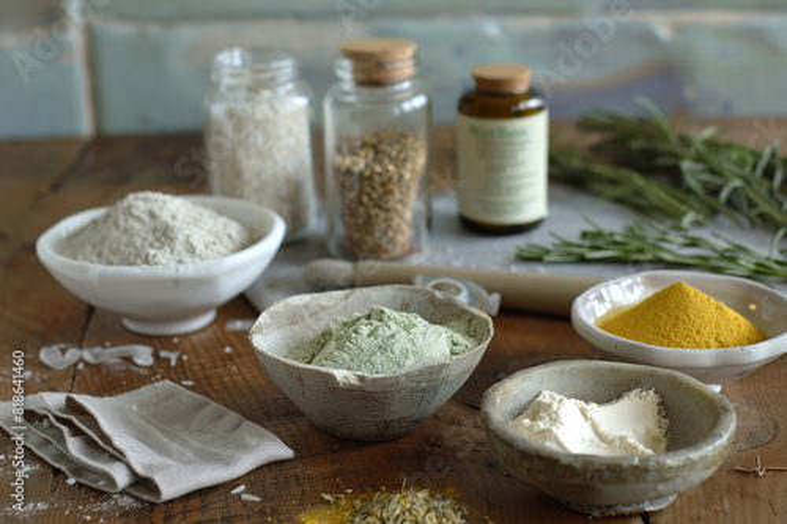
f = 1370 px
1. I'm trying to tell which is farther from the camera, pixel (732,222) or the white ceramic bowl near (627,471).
pixel (732,222)
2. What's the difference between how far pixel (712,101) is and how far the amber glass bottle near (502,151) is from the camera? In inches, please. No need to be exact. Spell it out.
twelve inches
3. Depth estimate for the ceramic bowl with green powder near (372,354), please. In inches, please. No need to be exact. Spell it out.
twenty-six inches
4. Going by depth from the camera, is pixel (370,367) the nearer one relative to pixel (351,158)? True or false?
true
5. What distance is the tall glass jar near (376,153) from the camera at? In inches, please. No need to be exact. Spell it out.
thirty-three inches
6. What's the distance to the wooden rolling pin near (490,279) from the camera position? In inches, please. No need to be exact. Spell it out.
thirty-two inches
